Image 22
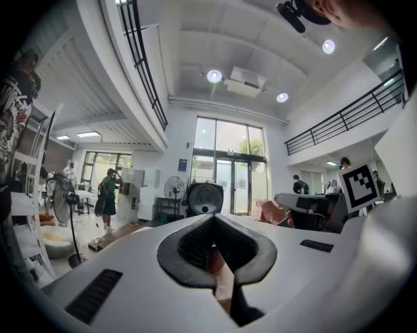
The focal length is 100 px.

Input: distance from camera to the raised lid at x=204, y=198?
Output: 2.3 ft.
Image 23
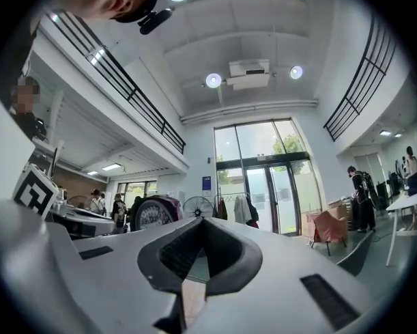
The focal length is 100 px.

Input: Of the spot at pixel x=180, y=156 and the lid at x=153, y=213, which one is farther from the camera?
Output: The spot at pixel x=180, y=156.
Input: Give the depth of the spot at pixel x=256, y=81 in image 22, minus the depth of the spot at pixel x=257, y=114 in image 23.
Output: -3.2 ft.
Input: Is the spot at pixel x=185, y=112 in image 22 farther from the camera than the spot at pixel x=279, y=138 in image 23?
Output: Yep.
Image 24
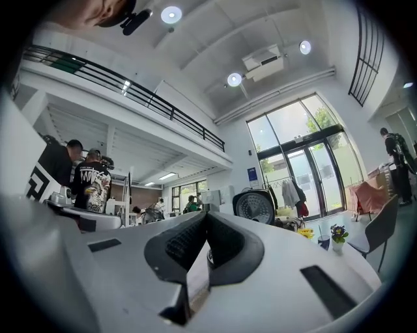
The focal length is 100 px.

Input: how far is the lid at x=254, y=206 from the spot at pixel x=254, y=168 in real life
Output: 10.2 ft.
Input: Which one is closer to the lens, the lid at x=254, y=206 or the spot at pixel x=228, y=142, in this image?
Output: The lid at x=254, y=206.
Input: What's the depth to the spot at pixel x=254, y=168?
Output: 10.9 ft.
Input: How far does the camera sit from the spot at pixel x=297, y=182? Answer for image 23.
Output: 9.3 ft.
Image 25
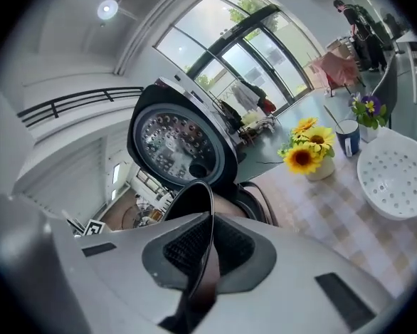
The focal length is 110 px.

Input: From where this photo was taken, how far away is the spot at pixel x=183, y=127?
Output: 0.6 ft.
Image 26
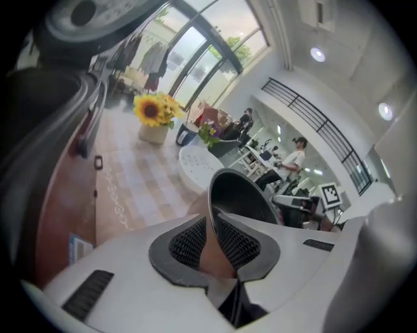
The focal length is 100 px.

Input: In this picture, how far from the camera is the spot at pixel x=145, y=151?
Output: 0.9 ft.
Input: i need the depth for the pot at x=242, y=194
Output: 0.6 ft.
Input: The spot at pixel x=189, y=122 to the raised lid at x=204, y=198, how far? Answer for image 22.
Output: 13.2 ft.
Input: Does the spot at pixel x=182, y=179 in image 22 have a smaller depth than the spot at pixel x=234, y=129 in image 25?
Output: Nope.
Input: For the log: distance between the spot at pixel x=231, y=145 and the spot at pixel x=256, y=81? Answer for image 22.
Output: 9.4 ft.
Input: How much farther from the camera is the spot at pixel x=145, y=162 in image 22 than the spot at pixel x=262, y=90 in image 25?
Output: 4.2 ft.
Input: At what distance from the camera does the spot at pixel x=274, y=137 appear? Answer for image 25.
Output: 6.6 ft.
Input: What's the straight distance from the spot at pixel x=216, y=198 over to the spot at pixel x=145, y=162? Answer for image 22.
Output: 12.1 ft.
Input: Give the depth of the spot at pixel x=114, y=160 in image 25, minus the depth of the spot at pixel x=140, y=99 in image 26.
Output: 8.5 ft.
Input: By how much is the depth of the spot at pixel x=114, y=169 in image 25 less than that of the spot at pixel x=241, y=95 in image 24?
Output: 5.0 ft.
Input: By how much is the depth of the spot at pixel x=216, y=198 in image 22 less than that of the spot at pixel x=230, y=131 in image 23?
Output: 11.4 ft.
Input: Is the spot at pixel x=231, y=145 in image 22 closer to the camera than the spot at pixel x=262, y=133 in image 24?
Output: Nope.
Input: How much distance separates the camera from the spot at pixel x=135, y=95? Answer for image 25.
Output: 8.0 ft.
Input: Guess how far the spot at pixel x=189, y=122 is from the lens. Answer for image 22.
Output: 13.2 ft.
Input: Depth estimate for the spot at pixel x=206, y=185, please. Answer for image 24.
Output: 15.8 ft.
